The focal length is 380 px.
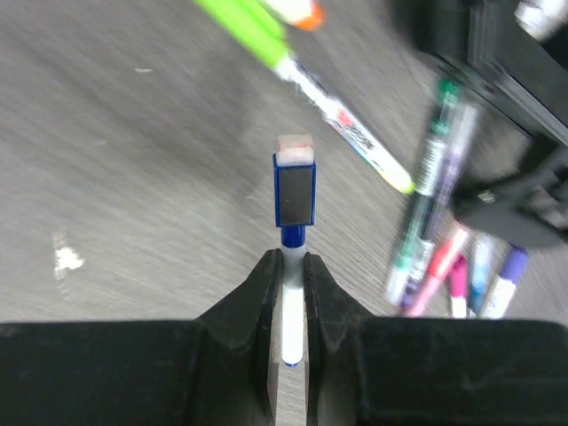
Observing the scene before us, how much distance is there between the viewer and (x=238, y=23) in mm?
126

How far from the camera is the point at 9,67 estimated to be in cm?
11.6

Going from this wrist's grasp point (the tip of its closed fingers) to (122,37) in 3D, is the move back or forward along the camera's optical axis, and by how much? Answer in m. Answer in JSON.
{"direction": "back", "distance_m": 0.027}

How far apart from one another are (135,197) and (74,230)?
2.6 cm

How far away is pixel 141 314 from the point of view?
18.6 cm

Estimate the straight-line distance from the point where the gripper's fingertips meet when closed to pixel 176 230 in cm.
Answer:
5.4

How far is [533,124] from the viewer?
14.7 centimetres

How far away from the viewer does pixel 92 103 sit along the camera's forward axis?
0.130 metres

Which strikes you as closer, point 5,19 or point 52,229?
point 5,19

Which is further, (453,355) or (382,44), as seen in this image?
(382,44)

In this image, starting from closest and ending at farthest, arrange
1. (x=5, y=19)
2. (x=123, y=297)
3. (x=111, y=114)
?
(x=5, y=19) < (x=111, y=114) < (x=123, y=297)

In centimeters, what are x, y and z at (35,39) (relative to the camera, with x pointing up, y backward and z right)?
(5.1, -11.5, -7.4)

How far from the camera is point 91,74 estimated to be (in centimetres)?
12.5

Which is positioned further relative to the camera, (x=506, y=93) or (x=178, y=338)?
(x=506, y=93)

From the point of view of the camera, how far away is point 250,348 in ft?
0.216

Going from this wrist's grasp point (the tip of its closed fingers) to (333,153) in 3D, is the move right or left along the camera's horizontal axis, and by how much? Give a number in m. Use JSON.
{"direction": "right", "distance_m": 0.020}

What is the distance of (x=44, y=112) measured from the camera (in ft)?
0.413

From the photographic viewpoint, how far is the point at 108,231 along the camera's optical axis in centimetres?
15.7

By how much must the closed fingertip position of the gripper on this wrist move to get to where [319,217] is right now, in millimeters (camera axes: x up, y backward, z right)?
(16, -46, 16)

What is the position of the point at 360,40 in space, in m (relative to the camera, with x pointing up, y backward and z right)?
(0.069, -0.152, 0.031)

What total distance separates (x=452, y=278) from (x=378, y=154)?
132 mm

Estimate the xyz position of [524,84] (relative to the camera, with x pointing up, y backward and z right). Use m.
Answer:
(0.044, -0.127, 0.082)

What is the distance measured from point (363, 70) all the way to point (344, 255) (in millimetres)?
102

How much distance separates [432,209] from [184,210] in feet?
0.442

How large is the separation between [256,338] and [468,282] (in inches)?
10.03

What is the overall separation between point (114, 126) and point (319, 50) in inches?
3.19

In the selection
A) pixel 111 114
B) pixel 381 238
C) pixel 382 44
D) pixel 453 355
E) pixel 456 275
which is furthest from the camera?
pixel 456 275
